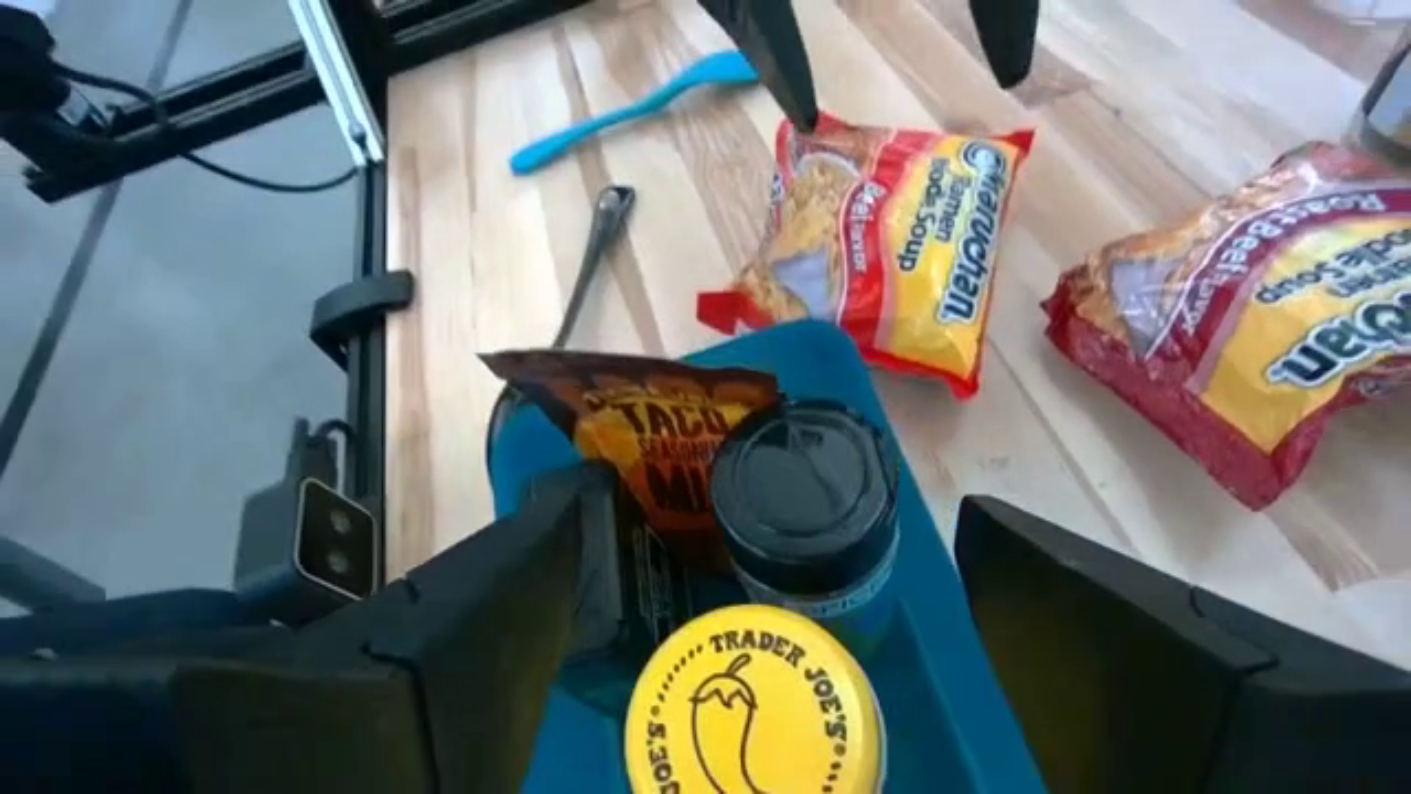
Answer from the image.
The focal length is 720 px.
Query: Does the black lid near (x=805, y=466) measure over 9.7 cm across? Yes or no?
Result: No.
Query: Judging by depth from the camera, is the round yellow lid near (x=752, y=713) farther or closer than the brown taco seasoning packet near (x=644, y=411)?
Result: Closer.
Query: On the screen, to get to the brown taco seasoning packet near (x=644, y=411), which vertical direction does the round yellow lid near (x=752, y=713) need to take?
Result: Up.
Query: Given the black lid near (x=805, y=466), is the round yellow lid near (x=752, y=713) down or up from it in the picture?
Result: Down.
